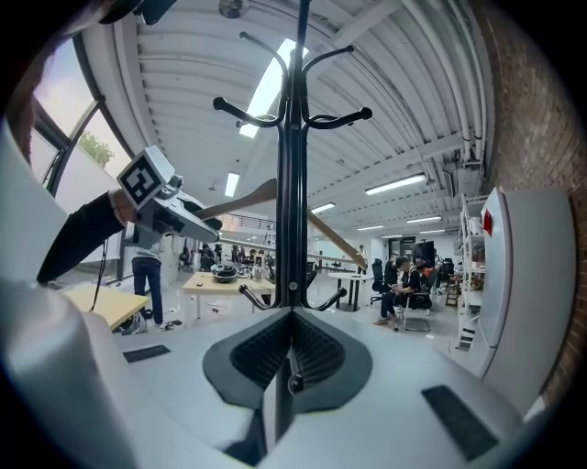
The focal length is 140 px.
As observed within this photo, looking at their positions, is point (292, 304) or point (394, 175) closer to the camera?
point (292, 304)

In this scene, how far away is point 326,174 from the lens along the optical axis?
2947 millimetres

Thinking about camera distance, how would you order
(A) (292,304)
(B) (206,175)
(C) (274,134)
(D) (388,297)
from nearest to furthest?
(A) (292,304), (C) (274,134), (D) (388,297), (B) (206,175)

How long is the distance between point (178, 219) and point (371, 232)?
5472 mm

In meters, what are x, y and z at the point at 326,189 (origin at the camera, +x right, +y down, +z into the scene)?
(0.855, -1.279, 3.522)

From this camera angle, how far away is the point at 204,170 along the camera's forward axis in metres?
2.773

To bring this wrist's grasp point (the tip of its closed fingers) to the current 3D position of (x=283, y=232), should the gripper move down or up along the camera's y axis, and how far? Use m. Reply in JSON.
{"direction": "up", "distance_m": 0.060}

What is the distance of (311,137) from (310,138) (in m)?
0.023

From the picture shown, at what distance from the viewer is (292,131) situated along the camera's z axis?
19.2 cm

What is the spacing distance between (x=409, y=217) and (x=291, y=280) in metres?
5.704

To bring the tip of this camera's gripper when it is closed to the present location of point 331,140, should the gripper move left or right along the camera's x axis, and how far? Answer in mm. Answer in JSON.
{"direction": "right", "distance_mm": 610}

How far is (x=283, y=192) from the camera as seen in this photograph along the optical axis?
19.6 cm

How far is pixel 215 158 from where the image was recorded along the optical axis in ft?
7.822

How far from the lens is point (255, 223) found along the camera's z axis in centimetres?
396.4

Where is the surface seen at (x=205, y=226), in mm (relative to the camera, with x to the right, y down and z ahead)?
(-158, -18, 221)

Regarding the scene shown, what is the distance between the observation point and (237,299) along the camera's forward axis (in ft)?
9.245

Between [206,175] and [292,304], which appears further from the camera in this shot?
[206,175]

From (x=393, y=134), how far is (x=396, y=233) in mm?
3958

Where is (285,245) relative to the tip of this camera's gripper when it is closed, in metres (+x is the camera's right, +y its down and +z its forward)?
(-0.006, -0.040, 0.087)

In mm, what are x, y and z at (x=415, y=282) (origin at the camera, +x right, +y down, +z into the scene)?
(1889, 711, 1696)

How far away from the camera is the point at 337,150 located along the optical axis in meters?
2.180

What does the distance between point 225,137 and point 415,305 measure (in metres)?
4.215

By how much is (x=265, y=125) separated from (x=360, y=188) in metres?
3.617

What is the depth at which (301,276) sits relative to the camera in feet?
0.639

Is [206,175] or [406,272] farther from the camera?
[206,175]

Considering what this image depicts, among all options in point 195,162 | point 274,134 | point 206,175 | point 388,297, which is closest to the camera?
point 274,134

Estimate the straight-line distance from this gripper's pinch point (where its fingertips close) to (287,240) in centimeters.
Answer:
10.0
